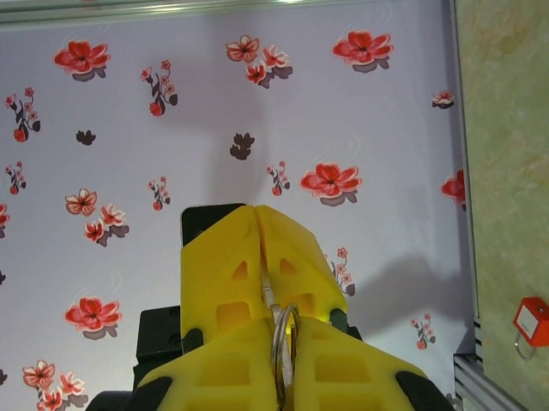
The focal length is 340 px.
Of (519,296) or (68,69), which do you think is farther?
(68,69)

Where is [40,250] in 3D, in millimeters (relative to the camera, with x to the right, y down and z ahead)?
(-488, 92, 683)

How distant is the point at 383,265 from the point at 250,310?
0.61 metres

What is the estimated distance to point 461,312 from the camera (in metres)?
0.64

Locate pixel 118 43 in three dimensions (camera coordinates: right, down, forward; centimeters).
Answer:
(-32.8, -33.9, 68.7)

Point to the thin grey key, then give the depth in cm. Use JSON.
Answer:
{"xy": [268, 288], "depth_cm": 9.4}

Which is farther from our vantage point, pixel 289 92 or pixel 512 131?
pixel 289 92

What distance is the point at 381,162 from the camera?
0.66 m

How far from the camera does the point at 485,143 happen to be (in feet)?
1.65

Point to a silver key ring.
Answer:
[286,355]

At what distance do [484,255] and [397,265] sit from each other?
16.4 cm

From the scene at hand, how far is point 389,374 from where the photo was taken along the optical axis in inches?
2.44

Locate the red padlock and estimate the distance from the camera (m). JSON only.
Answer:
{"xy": [531, 321], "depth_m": 0.397}

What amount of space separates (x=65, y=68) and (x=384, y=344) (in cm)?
86.0

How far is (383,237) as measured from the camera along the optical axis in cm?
65.7

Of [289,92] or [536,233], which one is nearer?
[536,233]

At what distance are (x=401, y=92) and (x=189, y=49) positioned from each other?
441 mm

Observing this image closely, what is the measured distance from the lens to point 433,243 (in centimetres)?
65.2

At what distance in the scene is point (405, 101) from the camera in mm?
663

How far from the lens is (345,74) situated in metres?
0.67
